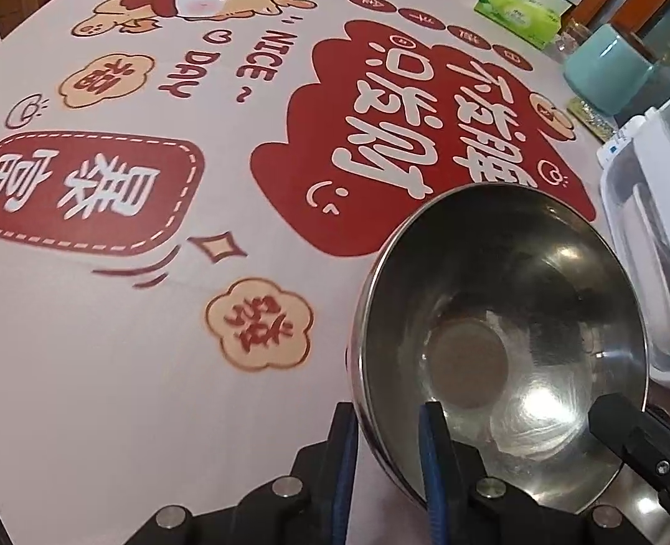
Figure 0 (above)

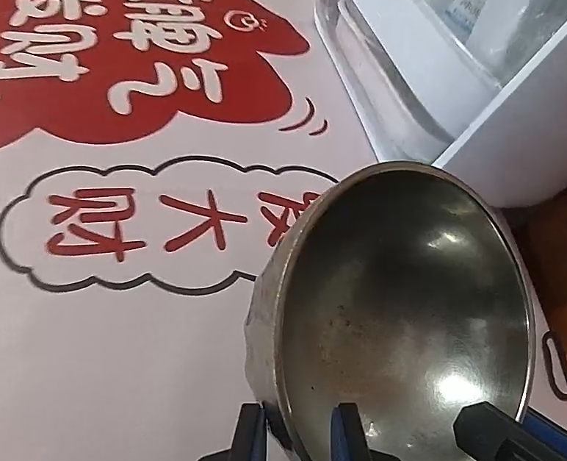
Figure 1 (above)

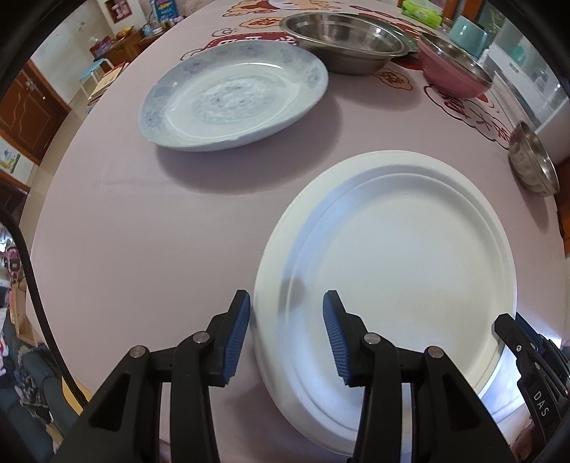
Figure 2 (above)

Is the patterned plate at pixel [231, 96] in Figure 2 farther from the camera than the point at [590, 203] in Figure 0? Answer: nope
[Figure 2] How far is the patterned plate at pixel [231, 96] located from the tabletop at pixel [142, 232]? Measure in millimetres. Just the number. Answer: 149
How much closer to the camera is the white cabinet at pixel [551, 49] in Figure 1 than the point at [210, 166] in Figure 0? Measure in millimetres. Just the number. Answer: 59
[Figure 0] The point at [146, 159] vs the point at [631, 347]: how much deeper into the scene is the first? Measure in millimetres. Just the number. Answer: 108
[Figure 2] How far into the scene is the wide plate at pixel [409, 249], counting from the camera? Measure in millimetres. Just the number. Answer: 139
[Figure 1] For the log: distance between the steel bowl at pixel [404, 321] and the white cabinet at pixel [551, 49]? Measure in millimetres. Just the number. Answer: 149
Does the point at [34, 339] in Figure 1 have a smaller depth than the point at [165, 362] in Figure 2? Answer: nope
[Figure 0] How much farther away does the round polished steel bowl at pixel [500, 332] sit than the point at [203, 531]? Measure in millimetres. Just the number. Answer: 86
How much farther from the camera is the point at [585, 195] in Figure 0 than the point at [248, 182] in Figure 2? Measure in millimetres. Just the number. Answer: 164
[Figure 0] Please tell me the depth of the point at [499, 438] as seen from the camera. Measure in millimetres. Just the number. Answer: 137
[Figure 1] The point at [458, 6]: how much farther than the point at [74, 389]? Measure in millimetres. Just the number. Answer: 71
